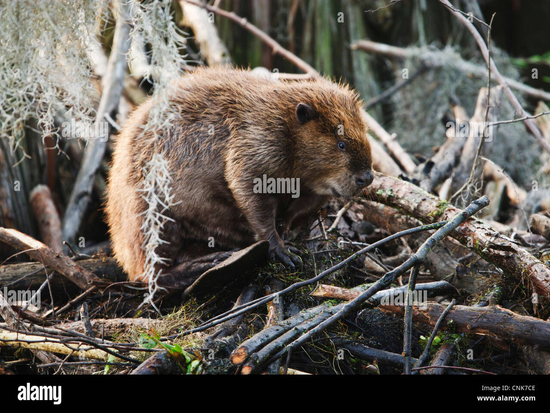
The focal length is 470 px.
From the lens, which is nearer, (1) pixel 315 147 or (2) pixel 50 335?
(2) pixel 50 335

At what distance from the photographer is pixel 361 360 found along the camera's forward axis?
106 inches

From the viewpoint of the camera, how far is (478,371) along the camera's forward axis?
221cm

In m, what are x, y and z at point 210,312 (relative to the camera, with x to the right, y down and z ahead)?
(-0.44, 0.72, 3.21)

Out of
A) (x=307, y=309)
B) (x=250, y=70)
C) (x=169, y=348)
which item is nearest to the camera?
(x=169, y=348)

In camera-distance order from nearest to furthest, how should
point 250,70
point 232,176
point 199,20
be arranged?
point 232,176
point 250,70
point 199,20

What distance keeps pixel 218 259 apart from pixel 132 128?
121 centimetres

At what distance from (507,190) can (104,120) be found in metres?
4.48

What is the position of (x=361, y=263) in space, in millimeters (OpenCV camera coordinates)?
(700, 464, 3838)

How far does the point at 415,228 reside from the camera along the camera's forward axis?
99.6 inches

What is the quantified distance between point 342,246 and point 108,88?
11.3 ft

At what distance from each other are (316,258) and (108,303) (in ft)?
5.27

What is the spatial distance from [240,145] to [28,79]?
1.65m

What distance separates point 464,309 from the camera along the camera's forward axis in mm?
2659

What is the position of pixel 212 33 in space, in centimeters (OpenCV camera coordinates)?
(-80, -223, 608)

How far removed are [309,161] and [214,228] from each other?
865 mm

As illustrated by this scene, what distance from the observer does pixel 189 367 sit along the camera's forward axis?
7.57 ft

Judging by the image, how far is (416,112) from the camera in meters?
6.48

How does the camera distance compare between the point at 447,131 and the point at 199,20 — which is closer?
the point at 447,131

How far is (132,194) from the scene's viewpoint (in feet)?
11.2

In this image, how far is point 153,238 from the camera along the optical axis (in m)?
2.96

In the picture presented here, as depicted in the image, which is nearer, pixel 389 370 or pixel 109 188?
pixel 389 370

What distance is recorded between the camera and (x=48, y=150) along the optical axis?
5289 millimetres
